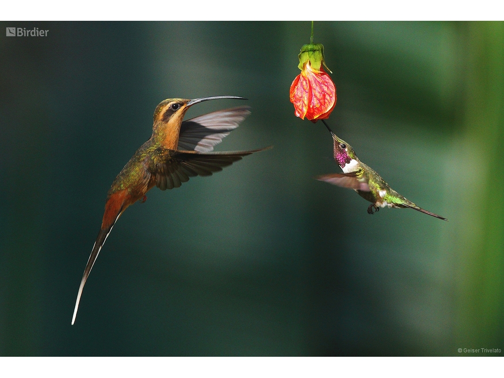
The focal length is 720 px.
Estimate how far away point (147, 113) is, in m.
0.47
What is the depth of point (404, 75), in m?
0.48
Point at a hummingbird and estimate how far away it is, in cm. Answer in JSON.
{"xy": [168, 160], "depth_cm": 38.3}
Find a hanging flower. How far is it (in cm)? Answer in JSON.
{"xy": [312, 86], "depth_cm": 36.9}
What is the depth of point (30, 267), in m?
0.47
